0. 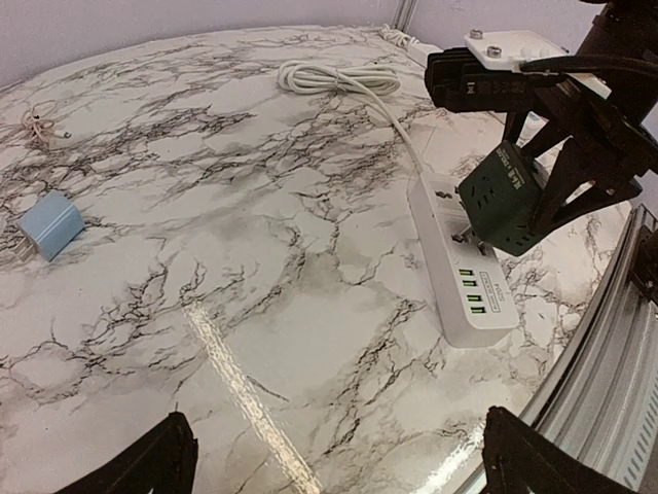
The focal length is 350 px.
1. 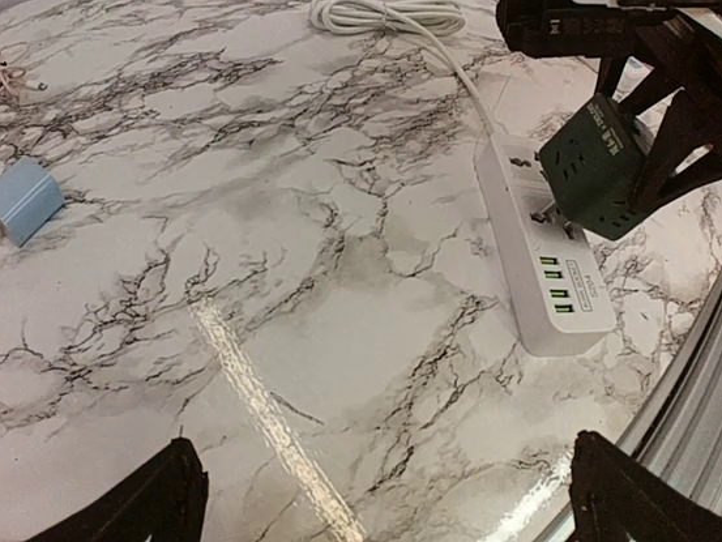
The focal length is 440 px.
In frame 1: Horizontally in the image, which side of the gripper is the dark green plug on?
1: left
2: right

2

